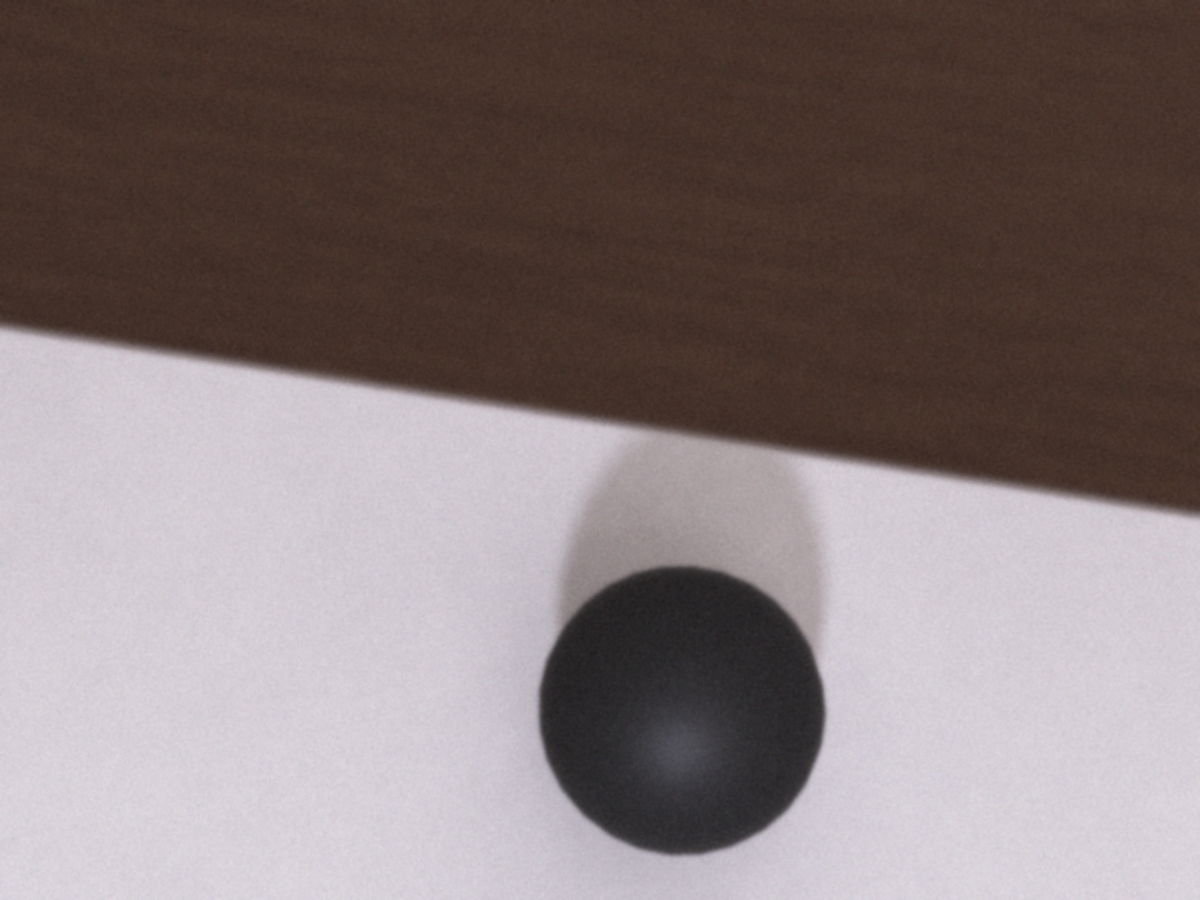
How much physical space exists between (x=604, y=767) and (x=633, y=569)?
5.4cm

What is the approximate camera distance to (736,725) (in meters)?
0.225

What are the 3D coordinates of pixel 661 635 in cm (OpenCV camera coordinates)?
(0.8, 2.4, 22.8)

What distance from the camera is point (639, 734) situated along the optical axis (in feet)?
0.737

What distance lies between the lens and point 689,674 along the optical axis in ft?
0.738

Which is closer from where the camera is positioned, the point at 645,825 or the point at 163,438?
the point at 645,825

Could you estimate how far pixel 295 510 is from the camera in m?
0.280

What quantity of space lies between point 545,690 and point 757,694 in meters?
0.030

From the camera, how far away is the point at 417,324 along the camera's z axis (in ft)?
3.669

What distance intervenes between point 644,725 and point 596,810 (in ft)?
0.054

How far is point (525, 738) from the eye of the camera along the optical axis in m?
0.262

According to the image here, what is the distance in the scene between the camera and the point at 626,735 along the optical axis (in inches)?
8.87

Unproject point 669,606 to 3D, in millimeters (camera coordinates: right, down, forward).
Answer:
(9, 21, 231)

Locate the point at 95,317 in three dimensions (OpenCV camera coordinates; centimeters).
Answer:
(-32.1, -8.4, 111.8)

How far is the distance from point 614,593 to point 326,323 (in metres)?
0.903

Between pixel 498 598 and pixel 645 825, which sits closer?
pixel 645 825

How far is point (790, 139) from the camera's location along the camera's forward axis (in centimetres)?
119.6

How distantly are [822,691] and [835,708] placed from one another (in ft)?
0.091

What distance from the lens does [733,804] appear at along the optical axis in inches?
8.95

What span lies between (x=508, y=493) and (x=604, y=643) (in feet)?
0.187
